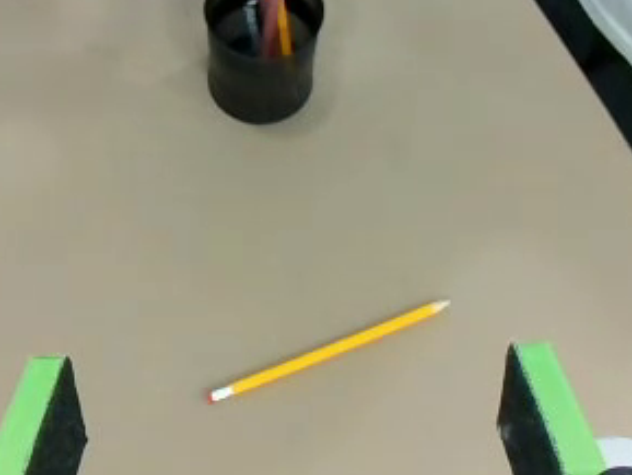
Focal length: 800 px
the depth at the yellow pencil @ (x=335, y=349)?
53.0 cm.
